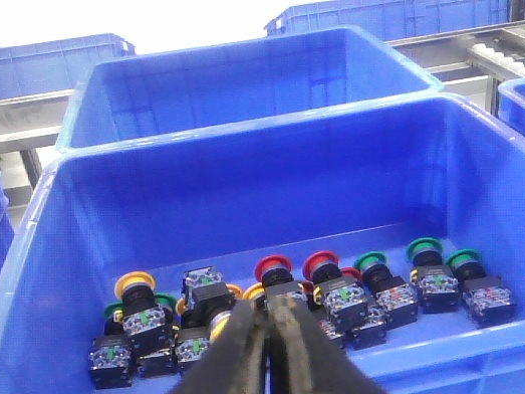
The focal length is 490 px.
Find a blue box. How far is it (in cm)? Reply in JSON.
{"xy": [143, 95], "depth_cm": 78.9}
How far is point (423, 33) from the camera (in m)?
1.55
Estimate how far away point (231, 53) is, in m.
0.78
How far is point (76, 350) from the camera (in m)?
0.42
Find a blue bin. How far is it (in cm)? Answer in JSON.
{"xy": [388, 19], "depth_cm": 152.5}
